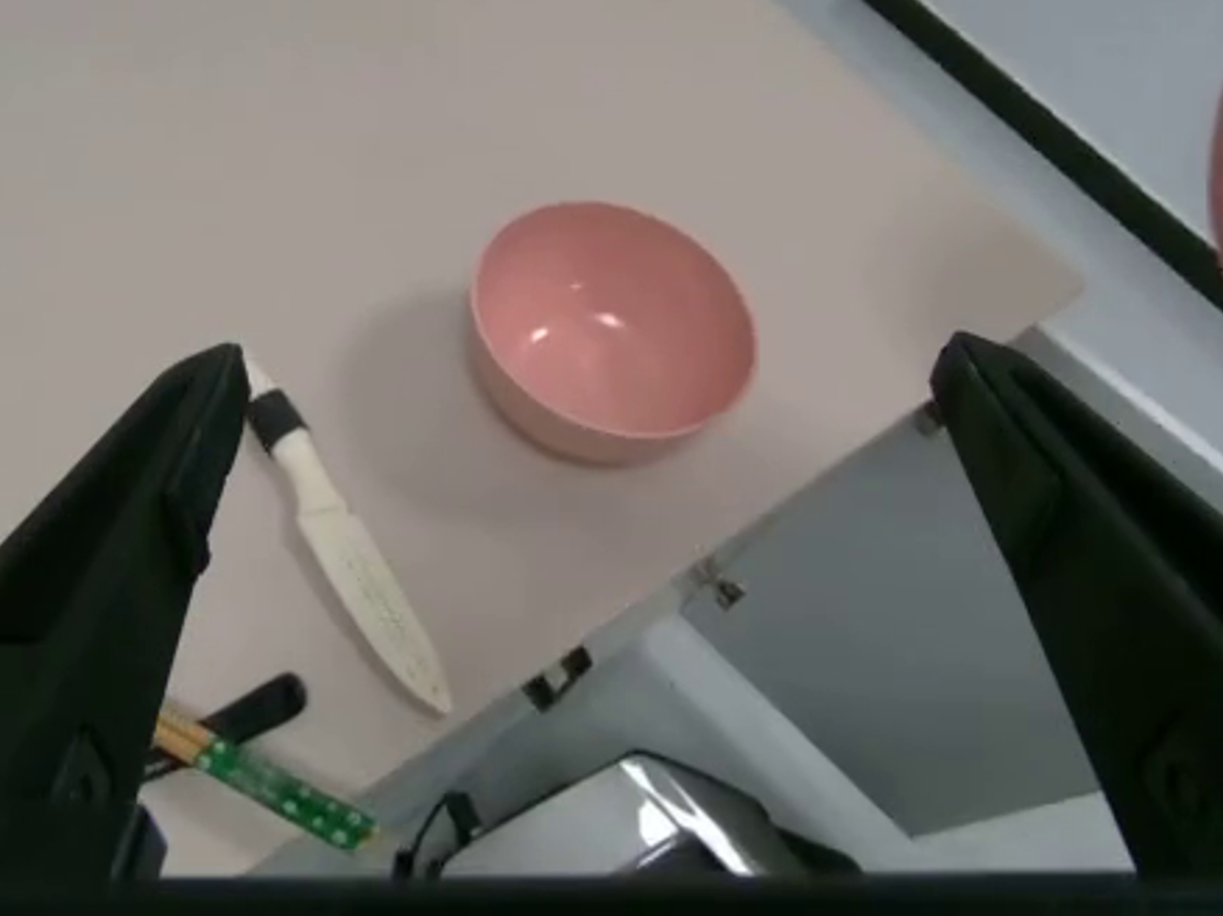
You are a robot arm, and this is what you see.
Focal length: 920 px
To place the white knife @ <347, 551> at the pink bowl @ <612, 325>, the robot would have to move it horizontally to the right in the image.
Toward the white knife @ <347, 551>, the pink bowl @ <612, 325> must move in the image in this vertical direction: down.
